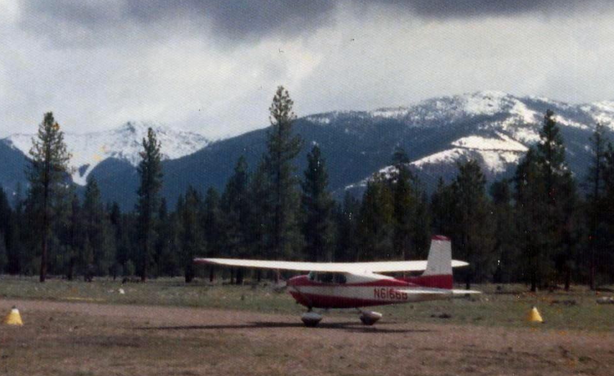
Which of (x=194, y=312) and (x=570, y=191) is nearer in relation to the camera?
(x=194, y=312)

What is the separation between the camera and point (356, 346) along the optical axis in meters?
25.1

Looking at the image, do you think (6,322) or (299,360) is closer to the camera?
(299,360)

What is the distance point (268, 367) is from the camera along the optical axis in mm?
19670

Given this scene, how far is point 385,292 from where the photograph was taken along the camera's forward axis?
33407 mm

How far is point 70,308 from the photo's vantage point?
38.1 metres

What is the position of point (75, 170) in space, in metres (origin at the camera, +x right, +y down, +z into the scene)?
(-20.44, -1.52, 77.02)

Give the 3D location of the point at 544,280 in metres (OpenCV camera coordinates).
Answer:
(20.28, 7.88, 75.72)

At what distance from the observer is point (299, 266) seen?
37754 mm

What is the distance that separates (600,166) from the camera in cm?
7895

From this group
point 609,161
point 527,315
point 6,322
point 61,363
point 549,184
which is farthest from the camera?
point 549,184

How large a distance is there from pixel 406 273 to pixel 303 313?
35979 mm

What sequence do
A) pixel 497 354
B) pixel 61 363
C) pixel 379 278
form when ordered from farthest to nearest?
pixel 379 278 > pixel 497 354 > pixel 61 363

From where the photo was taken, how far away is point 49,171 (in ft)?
250

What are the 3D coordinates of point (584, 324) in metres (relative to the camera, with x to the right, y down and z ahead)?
(11.23, 5.53, 35.98)

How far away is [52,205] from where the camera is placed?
7634 centimetres

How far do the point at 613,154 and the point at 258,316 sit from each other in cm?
3922

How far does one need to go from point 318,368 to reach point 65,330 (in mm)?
10417

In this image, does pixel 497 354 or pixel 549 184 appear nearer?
pixel 497 354

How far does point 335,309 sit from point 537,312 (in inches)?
373

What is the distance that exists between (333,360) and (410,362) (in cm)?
186

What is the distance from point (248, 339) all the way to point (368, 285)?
878 centimetres

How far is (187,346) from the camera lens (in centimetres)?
2346
